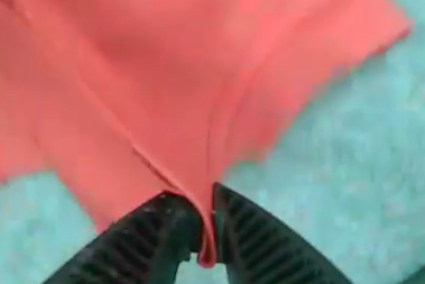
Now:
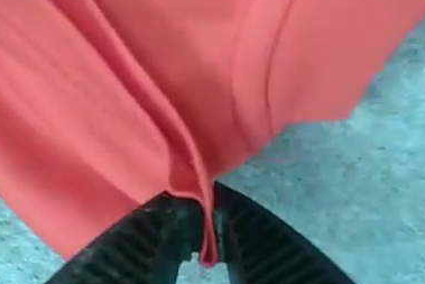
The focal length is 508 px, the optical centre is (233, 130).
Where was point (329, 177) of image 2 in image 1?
[261, 202]
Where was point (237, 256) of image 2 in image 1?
on the gripper
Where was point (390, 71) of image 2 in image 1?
[296, 133]
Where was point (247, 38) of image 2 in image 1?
[219, 113]
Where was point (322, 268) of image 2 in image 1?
on the gripper
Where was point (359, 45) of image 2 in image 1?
[280, 117]
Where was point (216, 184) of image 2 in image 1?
on the gripper
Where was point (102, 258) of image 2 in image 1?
on the gripper
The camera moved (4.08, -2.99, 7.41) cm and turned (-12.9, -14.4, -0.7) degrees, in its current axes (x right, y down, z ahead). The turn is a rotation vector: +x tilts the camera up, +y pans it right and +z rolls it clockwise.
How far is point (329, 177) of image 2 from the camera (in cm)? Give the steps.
Match in image 1: (261, 202)
Lens distortion: small
With the camera's turn undone = (261, 202) rotated by (12.9, 14.4, 0.7) degrees = (393, 88)
Disparity in y = 88 − 177 = -89 px
Pixels from centre = 88 − 130 = -42 px
Depth = (focal length × move down − pixels from centre × move ahead) ÷ disparity = (508 × (-2.99) − (-42) × 7.41) ÷ (-89) = (-1518.92 − (-311.22)) ÷ (-89) = -1207.7 ÷ (-89) = 13.6 cm
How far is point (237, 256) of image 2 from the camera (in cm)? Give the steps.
Match in image 1: it moves with the camera, so can't triangulate
Estimated depth ≈ 10.6 cm
